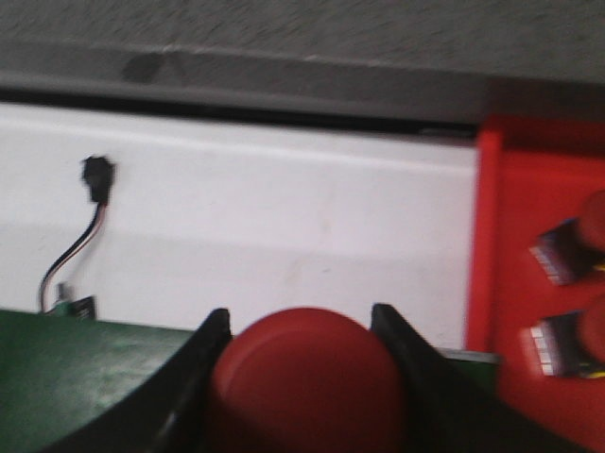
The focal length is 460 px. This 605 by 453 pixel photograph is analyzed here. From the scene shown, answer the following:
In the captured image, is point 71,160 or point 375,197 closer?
point 375,197

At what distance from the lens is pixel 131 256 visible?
14.23 inches

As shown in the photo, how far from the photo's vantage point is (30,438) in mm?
255

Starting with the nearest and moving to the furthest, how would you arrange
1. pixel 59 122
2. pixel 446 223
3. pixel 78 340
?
pixel 78 340, pixel 446 223, pixel 59 122

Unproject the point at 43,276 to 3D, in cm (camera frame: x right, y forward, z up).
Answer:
(-19.6, 36.1, -4.6)

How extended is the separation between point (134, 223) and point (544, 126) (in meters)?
0.310

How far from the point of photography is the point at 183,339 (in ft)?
0.867

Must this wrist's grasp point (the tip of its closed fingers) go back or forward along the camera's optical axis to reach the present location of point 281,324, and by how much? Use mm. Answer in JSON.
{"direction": "back", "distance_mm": 32}

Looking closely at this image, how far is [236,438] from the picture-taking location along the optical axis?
0.250 ft

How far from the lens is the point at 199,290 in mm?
346

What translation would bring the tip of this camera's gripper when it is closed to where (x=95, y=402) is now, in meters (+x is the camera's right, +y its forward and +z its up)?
(-0.115, 0.141, -0.071)

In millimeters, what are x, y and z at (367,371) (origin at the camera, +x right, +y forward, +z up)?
(12, 81, -27)

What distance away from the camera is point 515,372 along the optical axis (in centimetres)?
30.0

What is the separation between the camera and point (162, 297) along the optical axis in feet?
1.134

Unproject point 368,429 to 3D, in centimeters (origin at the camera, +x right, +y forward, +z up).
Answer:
(1.1, 7.6, -3.5)

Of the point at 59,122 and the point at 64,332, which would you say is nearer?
the point at 64,332

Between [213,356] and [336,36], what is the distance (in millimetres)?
260

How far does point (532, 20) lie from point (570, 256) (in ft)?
0.488

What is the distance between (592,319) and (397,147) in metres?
0.186

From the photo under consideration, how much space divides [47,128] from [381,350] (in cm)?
42.0

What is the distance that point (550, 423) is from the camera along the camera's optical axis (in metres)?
0.289

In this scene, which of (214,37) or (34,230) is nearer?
(214,37)

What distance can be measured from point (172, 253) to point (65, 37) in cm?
16.9

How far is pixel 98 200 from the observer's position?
0.377 meters

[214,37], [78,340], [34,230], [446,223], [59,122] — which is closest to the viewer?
[78,340]

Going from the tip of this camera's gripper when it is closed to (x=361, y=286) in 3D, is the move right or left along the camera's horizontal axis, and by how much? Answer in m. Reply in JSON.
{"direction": "right", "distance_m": 0.042}

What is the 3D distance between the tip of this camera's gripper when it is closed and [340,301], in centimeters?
22.0
